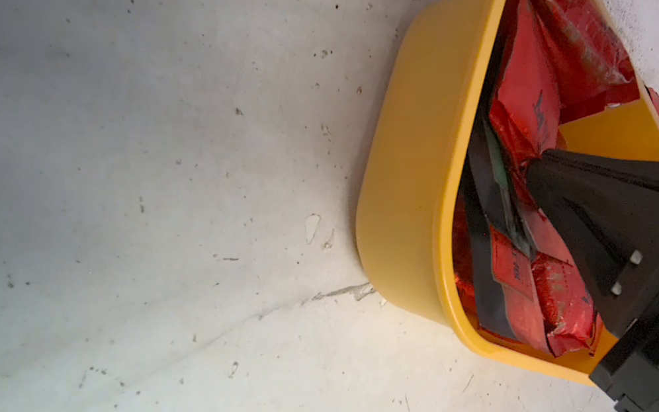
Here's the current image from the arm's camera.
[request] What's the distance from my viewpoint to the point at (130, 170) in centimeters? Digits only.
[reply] 15.5
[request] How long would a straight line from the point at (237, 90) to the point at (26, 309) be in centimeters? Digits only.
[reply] 9.2
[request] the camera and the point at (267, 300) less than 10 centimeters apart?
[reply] No.
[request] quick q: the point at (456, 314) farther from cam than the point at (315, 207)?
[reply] No.
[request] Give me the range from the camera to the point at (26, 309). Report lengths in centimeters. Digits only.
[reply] 13.9
